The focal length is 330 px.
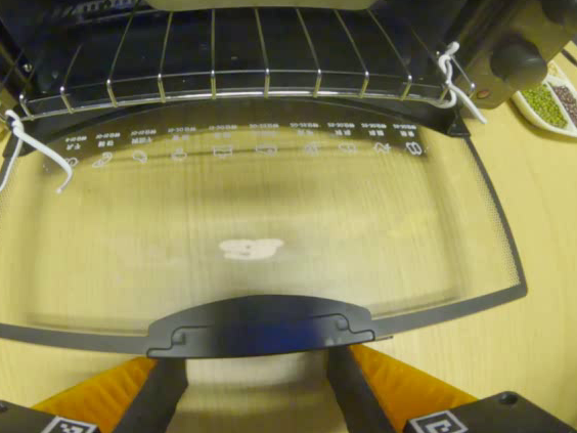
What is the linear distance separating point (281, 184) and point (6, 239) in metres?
0.174

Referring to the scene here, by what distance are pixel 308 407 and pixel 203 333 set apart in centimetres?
7.7

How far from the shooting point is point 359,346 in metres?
0.137

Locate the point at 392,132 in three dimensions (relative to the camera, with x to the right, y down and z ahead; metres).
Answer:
(0.071, -0.062, 0.205)

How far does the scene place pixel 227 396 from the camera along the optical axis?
0.448 feet

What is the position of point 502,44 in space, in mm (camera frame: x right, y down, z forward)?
(132, -111, 136)

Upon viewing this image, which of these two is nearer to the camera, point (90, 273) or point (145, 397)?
point (145, 397)

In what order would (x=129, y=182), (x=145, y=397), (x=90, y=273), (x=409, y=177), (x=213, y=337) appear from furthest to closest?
(x=409, y=177), (x=129, y=182), (x=90, y=273), (x=213, y=337), (x=145, y=397)

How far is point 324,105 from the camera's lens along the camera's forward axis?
206mm

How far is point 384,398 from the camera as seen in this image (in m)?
0.093

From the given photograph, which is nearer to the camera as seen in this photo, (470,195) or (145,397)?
(145,397)

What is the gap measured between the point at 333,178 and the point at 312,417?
0.148 m

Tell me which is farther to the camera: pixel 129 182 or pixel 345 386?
pixel 129 182

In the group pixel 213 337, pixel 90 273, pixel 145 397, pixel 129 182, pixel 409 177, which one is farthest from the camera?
pixel 409 177

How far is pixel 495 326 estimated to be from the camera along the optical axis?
0.546 feet

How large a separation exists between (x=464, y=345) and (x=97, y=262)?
215 mm

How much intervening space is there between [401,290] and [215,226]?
0.107 m

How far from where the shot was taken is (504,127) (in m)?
0.226

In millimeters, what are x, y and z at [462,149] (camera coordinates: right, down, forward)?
(129, -53, 210)

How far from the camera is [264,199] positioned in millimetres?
174

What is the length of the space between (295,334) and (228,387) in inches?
2.22

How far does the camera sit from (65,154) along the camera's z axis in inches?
6.61

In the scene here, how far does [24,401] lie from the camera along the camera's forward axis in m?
0.110
